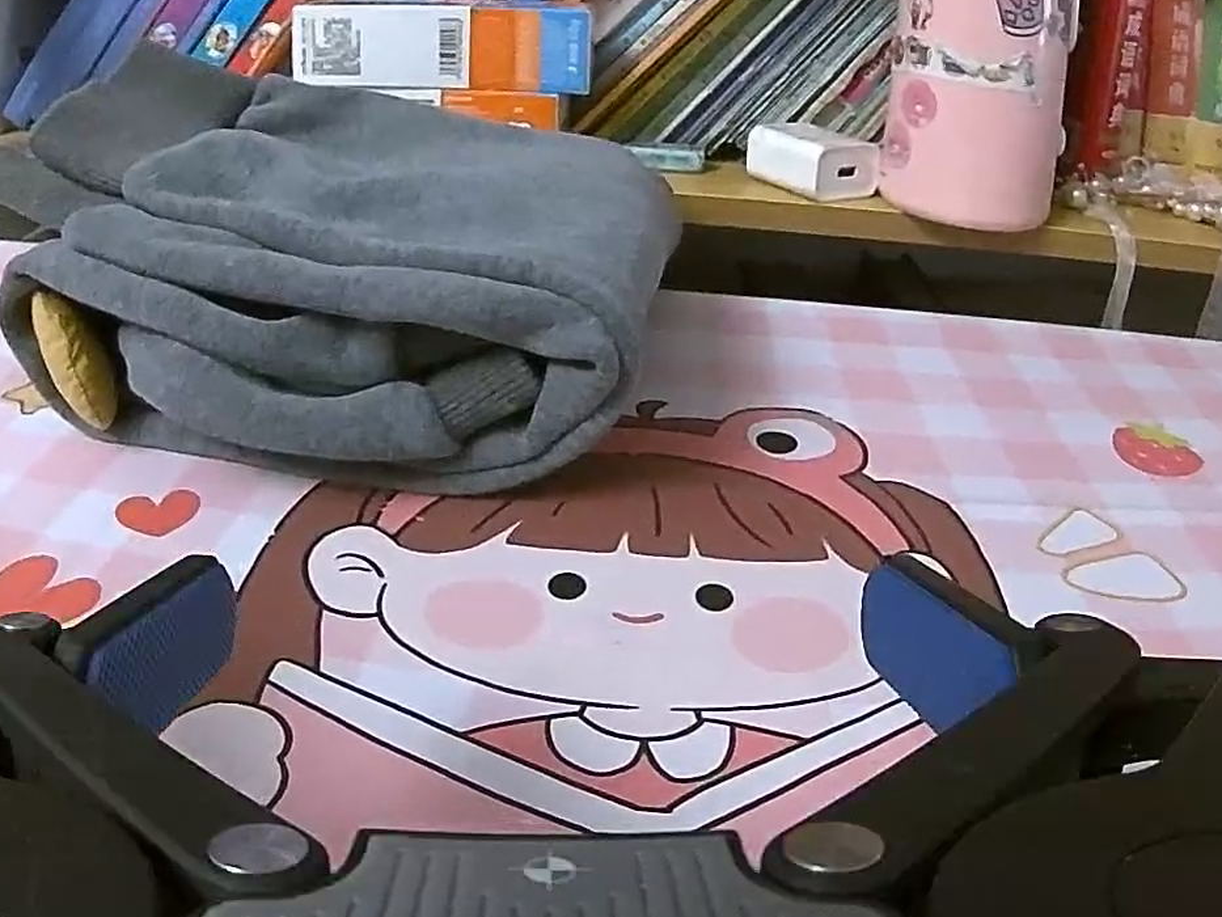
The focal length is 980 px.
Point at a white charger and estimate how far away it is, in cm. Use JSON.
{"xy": [810, 157], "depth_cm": 42.9}
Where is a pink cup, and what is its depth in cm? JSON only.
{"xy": [977, 47], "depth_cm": 37.8}
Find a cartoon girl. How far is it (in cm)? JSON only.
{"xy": [601, 600], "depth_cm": 23.5}
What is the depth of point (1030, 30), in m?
0.37
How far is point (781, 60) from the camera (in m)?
0.47
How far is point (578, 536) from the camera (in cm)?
26.0
